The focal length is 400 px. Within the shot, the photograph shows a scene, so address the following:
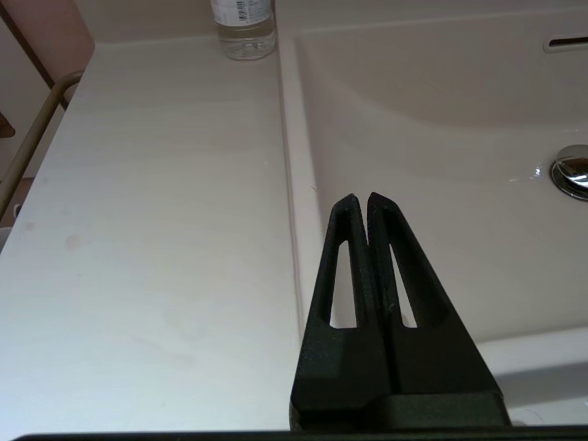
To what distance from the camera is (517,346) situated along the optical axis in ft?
0.649

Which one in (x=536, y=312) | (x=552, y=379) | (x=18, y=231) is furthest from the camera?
(x=18, y=231)

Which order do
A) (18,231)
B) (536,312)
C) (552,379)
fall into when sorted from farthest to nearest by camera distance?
(18,231) → (536,312) → (552,379)

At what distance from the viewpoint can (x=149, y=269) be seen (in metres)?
0.349

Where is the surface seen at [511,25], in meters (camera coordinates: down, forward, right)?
(-0.214, 0.417, 0.238)

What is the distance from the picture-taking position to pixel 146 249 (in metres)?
0.362

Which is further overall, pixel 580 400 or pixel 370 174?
pixel 370 174

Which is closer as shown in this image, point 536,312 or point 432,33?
point 536,312

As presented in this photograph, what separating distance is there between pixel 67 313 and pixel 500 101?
19.17 inches

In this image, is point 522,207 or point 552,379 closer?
point 552,379

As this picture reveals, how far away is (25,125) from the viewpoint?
0.719 meters

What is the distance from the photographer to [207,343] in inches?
11.83

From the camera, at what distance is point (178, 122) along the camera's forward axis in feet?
1.537

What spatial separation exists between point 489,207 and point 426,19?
21.3 centimetres

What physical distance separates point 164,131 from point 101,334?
23.6 centimetres

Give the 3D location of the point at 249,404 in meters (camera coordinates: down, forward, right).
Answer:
(0.124, 0.269, -0.029)

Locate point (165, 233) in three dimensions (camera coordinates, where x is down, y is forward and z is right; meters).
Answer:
(0.012, 0.371, -0.115)

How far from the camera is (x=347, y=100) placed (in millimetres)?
451

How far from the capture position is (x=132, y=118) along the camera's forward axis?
482 millimetres

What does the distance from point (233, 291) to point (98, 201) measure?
0.586ft

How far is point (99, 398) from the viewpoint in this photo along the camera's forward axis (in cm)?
28.6

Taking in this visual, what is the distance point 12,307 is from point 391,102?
1.370 feet

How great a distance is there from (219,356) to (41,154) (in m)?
0.392
